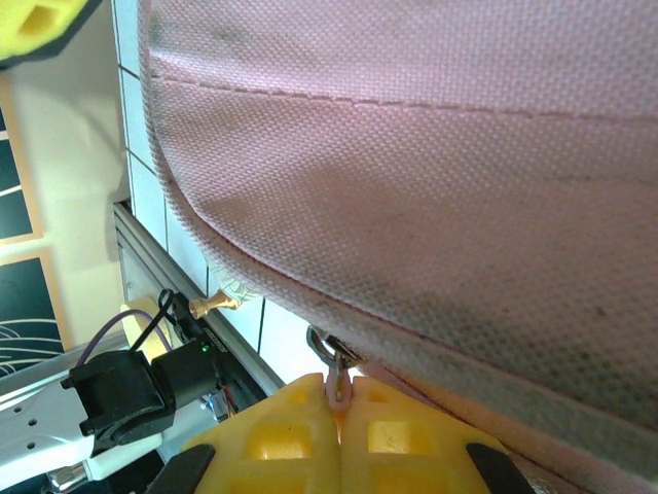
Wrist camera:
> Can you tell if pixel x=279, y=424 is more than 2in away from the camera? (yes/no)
Yes
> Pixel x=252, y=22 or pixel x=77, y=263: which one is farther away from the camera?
pixel x=77, y=263
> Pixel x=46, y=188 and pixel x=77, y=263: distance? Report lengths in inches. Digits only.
5.4
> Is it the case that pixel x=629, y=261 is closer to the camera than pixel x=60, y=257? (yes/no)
Yes
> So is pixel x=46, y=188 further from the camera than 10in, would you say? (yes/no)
Yes
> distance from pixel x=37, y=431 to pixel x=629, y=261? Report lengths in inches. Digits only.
16.9
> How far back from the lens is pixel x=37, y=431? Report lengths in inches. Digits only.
13.4
